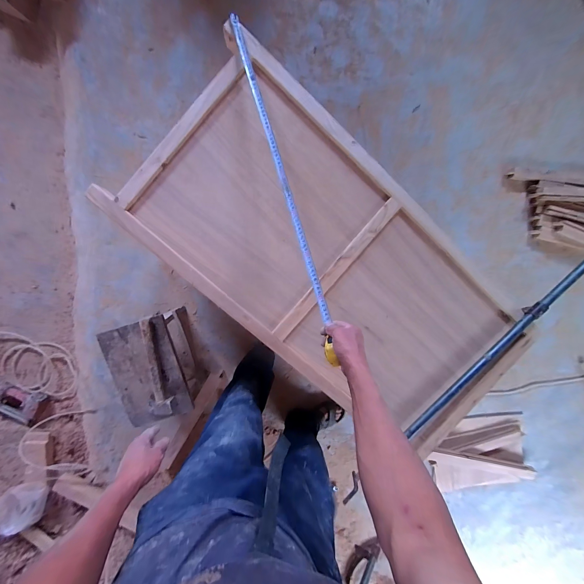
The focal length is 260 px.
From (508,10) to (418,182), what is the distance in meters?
0.848

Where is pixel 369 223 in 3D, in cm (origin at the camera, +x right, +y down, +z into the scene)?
(20.8, -18.4, 68.8)

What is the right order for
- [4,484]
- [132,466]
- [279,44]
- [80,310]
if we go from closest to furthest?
[132,466]
[279,44]
[80,310]
[4,484]

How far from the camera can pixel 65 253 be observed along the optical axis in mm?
1165

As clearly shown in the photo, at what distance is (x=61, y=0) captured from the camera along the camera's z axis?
3.271ft

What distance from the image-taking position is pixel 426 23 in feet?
3.487

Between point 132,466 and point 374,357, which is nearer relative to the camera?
point 132,466

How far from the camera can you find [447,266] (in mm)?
730

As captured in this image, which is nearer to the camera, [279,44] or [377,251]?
[377,251]

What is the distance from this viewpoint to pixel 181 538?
1.253 ft

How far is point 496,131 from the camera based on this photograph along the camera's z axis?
1119mm

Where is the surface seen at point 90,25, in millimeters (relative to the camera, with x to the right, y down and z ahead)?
(-792, -1047, 1002)

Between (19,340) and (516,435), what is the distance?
243.1 cm

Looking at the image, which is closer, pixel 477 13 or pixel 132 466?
pixel 132 466

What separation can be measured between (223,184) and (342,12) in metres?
1.003

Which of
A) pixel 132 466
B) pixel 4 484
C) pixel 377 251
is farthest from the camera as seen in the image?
pixel 4 484

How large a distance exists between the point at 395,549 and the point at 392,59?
4.972 feet

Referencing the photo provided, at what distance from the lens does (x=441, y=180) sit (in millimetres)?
1105

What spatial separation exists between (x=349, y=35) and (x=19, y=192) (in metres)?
1.571

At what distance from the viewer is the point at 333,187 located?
68.3 cm

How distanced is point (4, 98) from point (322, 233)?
150.0 cm

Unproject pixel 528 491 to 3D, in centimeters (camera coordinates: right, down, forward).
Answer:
(121.5, 102.5, 131.1)

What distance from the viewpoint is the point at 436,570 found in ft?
0.837
